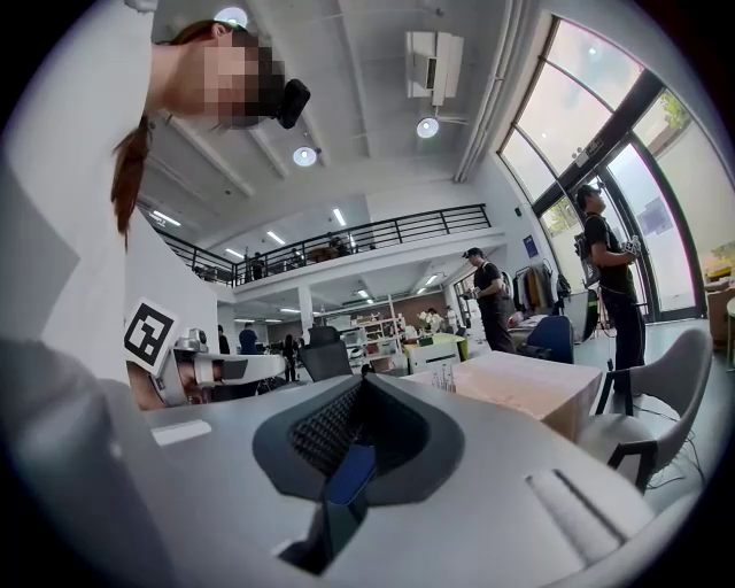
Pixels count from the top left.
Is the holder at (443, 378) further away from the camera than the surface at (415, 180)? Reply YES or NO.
NO

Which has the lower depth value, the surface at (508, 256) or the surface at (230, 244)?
the surface at (508, 256)

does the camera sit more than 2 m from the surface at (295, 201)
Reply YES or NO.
YES

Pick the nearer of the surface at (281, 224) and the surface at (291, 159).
the surface at (291, 159)

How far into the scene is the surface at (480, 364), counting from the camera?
0.80 m

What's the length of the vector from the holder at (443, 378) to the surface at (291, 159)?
6.27 m

